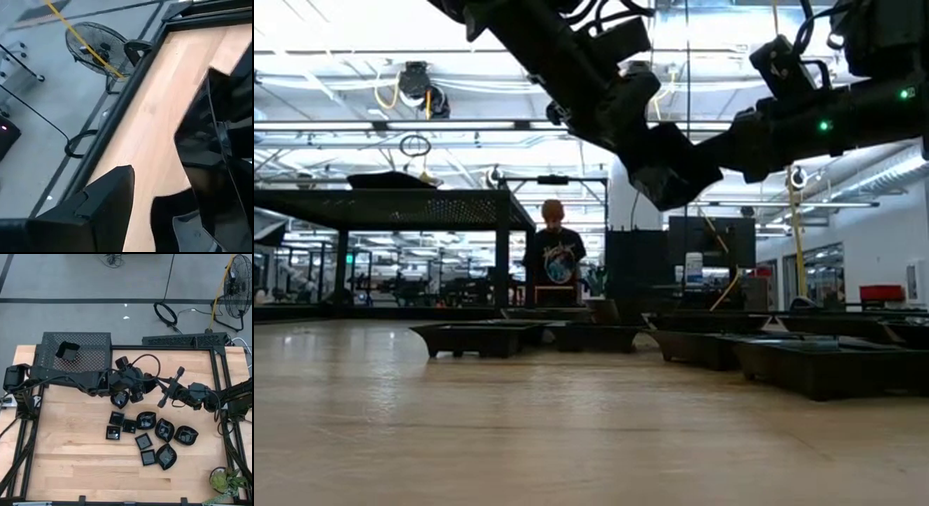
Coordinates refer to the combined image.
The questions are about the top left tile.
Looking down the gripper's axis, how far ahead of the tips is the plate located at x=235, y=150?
2.3 cm along the approach axis.
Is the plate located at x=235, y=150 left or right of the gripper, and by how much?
Looks like 3.4 cm to the right.
